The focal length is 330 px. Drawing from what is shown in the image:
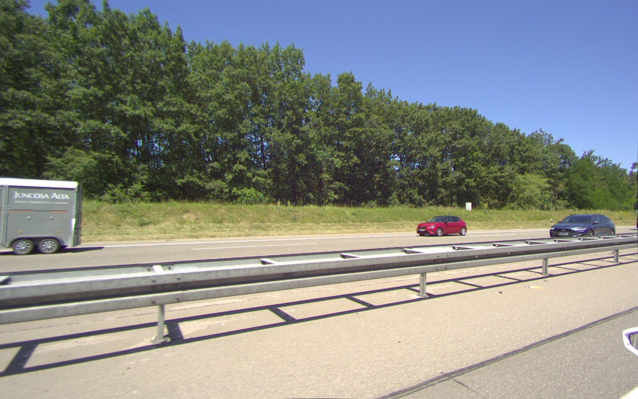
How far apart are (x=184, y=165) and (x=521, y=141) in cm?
6575

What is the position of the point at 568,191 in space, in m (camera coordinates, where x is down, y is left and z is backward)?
(-2.25, -56.71, -75.16)

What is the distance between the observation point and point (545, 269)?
7.82 metres

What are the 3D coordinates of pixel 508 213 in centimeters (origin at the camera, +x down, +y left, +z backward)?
(148, -2487, -4348)

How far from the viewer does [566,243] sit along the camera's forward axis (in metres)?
7.43

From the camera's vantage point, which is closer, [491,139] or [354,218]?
[354,218]

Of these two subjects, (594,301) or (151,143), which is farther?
(151,143)

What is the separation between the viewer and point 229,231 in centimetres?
2241

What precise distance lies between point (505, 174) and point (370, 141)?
104 ft

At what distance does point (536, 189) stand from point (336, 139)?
38.6m

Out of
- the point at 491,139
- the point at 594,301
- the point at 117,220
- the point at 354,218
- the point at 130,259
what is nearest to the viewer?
the point at 594,301

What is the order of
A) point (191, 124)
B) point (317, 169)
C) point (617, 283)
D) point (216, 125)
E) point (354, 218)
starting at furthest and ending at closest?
1. point (317, 169)
2. point (216, 125)
3. point (191, 124)
4. point (354, 218)
5. point (617, 283)

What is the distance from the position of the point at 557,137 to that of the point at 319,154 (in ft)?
219

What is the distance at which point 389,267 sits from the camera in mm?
4697

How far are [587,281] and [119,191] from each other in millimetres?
15332

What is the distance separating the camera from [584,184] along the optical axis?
7260 centimetres

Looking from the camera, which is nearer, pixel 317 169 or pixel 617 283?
pixel 617 283

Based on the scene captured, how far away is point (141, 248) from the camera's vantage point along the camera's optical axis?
12786 mm

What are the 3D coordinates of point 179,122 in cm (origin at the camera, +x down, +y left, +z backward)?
(-757, 1413, -3258)

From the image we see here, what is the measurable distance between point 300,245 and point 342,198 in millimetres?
37041

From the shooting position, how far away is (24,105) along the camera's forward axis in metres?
32.4

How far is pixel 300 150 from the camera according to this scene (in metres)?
44.8

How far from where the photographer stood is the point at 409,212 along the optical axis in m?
34.3
